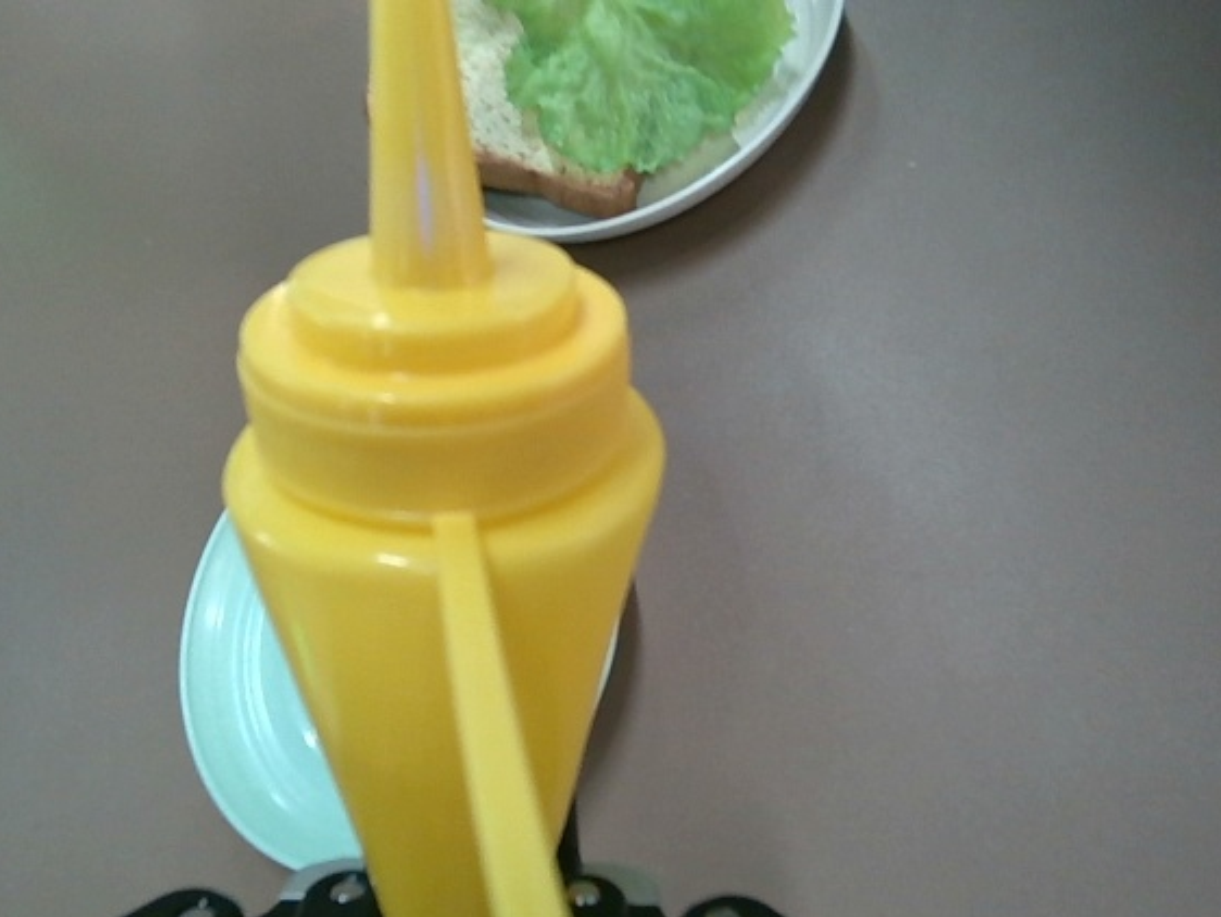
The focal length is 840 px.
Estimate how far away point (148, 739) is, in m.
0.383
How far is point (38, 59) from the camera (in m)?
0.644
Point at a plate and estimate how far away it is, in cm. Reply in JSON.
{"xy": [668, 194], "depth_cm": 34.4}
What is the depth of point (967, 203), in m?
0.307
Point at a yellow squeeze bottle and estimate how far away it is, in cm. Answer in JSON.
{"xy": [442, 479], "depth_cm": 9.1}
